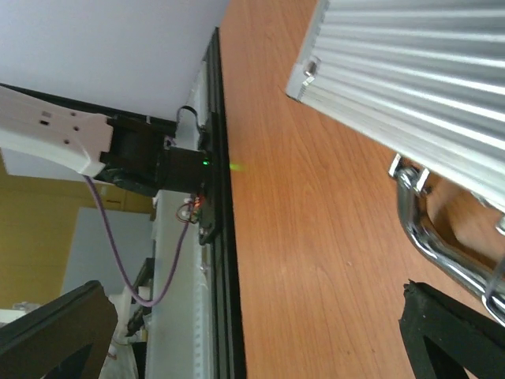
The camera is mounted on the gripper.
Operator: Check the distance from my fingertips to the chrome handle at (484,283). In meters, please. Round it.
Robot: It measures 0.08 m.
